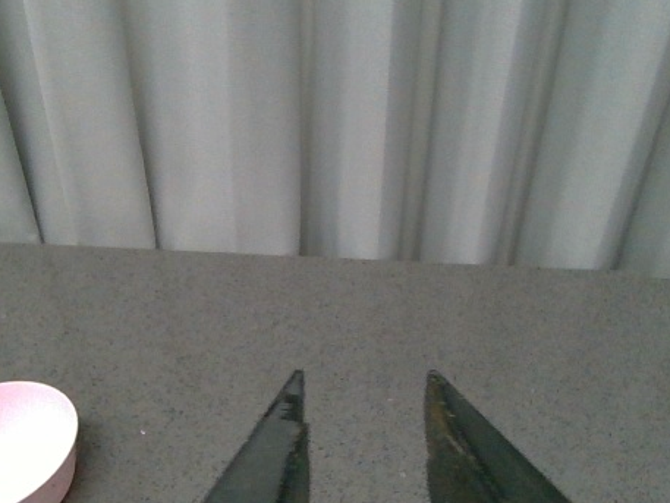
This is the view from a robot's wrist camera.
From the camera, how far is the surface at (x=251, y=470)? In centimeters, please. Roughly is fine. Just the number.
7

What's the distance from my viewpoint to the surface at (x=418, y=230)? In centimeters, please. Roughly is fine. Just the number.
73

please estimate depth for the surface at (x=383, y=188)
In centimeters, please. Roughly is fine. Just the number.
66

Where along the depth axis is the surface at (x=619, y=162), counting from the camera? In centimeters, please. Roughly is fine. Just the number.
64

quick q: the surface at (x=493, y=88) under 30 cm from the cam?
Nope.

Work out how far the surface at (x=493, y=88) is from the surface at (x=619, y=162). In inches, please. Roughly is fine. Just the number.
6

